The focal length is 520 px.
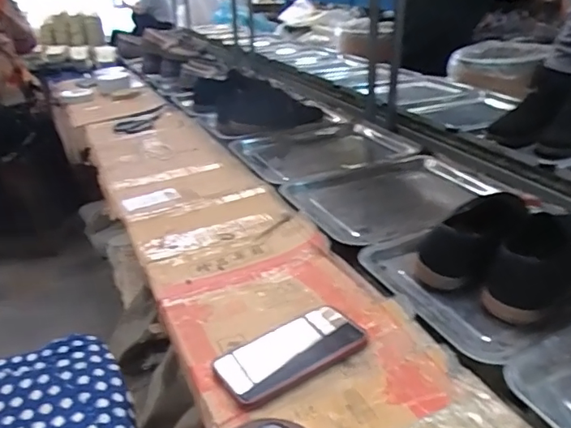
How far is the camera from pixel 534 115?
4.349ft

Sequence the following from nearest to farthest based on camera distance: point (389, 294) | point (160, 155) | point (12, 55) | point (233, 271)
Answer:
point (389, 294)
point (233, 271)
point (160, 155)
point (12, 55)

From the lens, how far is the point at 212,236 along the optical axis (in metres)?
0.851

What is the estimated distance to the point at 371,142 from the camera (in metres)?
1.345

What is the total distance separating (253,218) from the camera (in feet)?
2.923

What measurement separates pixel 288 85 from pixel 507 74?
37.37 inches

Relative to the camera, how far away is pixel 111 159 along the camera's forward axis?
4.000ft

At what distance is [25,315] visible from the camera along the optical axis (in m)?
1.840

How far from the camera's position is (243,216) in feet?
2.959

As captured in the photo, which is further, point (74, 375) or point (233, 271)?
point (233, 271)

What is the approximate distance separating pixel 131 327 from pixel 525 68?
76.03 inches

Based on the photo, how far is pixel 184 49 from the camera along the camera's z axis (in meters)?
2.087

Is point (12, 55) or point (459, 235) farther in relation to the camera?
point (12, 55)

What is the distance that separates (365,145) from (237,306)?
770 mm

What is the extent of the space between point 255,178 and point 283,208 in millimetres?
145

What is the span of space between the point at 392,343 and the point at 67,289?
165.5cm

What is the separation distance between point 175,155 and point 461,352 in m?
0.838

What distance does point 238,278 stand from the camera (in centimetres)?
75.1

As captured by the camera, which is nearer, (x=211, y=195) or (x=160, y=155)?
(x=211, y=195)

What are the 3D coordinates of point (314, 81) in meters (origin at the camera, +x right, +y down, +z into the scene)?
(0.116, -0.534, 2.102)

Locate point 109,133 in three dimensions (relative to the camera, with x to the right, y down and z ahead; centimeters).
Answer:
(-47.5, -21.7, 140.1)

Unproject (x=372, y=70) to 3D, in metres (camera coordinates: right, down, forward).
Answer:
(0.304, -0.502, 1.821)

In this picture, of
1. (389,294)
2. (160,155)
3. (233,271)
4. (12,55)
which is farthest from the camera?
(12,55)
